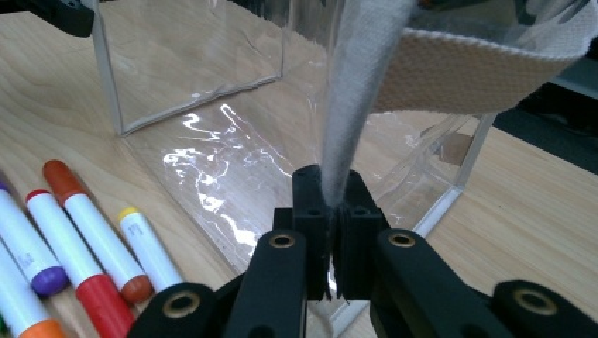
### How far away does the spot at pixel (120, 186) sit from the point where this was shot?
~0.233 m

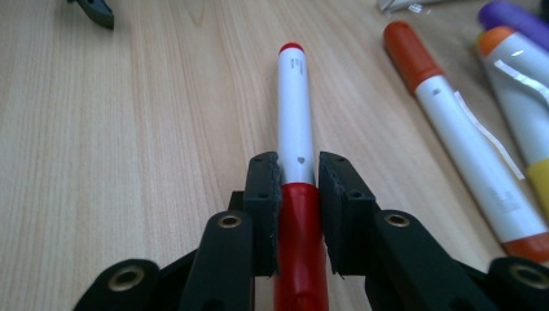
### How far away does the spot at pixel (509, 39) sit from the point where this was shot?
~0.135 m

